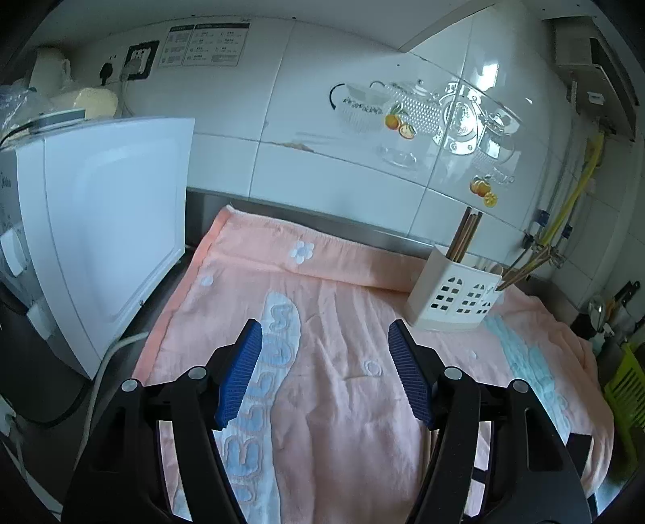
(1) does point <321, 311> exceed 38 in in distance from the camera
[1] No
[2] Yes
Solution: [1]
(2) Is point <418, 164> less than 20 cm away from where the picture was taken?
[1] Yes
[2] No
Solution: [2]
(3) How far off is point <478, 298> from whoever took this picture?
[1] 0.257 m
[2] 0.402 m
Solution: [2]
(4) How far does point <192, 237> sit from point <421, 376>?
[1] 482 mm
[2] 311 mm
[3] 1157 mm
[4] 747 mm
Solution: [1]
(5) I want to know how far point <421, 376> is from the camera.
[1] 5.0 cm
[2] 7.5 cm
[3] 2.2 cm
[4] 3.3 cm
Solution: [2]
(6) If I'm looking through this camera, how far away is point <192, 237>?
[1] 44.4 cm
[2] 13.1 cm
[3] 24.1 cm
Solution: [1]
